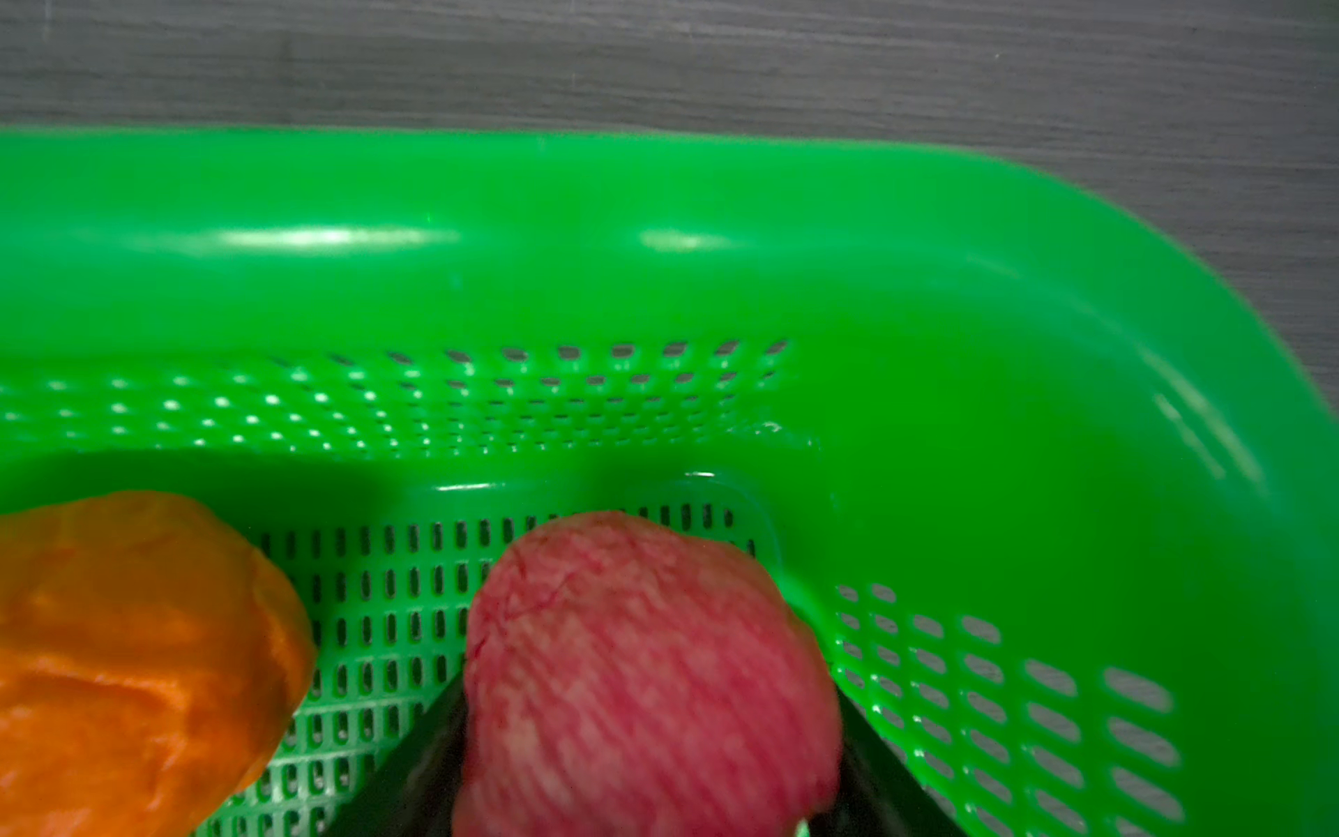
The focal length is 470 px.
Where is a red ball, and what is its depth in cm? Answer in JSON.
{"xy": [646, 651], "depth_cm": 6.7}
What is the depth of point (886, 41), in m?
0.154
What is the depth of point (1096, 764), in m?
0.074
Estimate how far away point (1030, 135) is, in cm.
15.8
